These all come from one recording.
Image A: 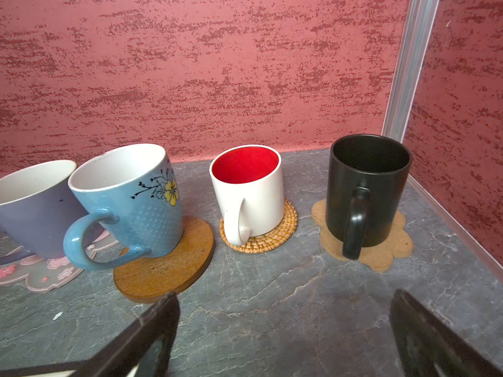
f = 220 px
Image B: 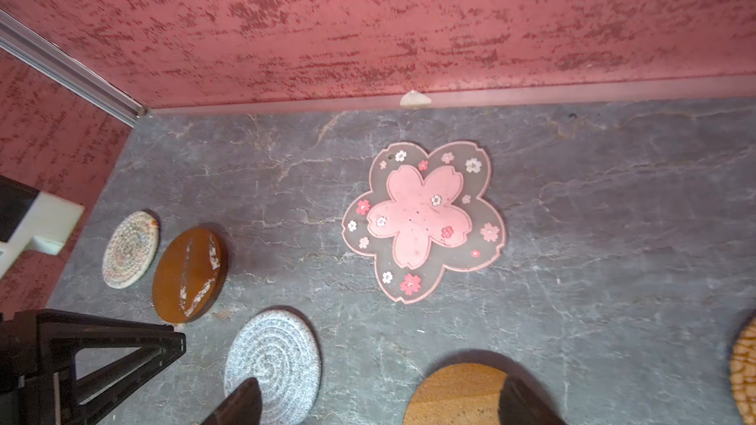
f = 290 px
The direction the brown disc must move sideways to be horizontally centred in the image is right.
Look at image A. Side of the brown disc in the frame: left.
